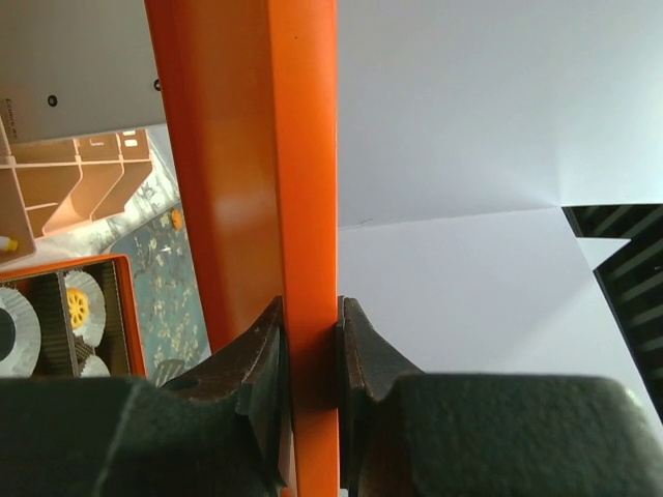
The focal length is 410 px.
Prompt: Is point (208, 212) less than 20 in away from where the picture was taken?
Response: Yes

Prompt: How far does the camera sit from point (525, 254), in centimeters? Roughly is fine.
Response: 104 cm or so.

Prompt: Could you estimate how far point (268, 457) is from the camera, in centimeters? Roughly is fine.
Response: That's 8 cm.

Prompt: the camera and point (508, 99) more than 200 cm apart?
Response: No

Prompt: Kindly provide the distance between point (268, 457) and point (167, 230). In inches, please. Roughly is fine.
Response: Roughly 29 in.

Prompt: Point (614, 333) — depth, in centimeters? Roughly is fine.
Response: Approximately 93 cm.

